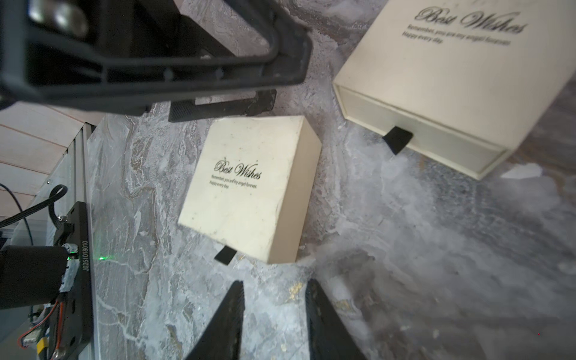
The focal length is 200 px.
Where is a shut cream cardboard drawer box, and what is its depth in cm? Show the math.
Pixel: (250, 193)
Edges: (234, 249), (265, 117)
Span in the image = sqrt((265 - 234)^2 + (249 - 117)^2) = 136 px
Physical span: about 7.7 cm
Distance = focal length * physical span / span in the image = 200 * 7.7 / 136 = 11.3 cm
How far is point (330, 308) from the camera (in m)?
0.074
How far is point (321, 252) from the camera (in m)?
0.123
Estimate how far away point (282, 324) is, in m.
0.122
